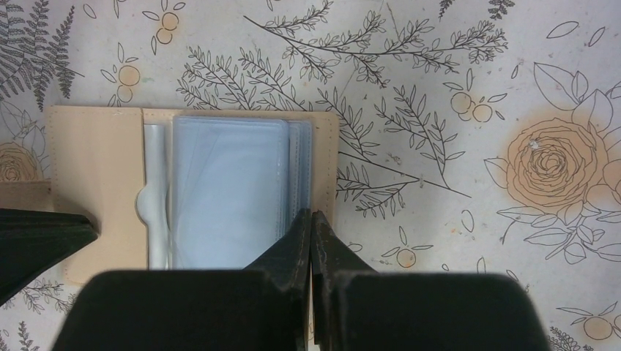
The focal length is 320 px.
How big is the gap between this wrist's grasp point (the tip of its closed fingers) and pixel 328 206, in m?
0.01

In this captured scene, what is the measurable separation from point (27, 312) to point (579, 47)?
32.9cm

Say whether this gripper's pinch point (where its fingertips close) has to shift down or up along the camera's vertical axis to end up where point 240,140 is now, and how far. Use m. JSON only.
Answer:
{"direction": "up", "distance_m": 0.037}

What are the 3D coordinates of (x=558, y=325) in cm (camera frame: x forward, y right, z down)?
(14.5, 11.3, 6.8)

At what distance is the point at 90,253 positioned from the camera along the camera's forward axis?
18.0 cm

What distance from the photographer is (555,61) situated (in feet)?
0.45

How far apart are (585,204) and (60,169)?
26.7cm

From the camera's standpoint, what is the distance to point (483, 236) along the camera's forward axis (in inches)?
5.79

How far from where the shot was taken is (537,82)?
0.451 ft

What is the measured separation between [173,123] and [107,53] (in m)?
0.06

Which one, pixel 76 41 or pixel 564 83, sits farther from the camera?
pixel 76 41

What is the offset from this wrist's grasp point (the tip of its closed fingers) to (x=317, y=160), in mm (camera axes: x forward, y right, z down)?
(5, 3, -27)

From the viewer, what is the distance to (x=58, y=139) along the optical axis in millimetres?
176

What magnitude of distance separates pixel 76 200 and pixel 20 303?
3.30 inches

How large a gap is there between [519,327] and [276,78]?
147mm

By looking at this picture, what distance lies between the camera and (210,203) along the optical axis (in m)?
0.16

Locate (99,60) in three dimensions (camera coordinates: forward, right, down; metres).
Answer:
(0.172, -0.117, -0.065)

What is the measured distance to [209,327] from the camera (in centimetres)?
3.0

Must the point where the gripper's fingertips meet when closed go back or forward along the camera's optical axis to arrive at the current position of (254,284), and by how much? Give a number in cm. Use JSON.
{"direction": "back", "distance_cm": 11.6}

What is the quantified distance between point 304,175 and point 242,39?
7.5cm

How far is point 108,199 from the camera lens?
0.17 m

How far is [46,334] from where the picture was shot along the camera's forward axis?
19.5 cm

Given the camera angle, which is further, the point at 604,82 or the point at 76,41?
the point at 76,41

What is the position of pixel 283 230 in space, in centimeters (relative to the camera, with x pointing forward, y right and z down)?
(15.7, -1.5, 2.5)
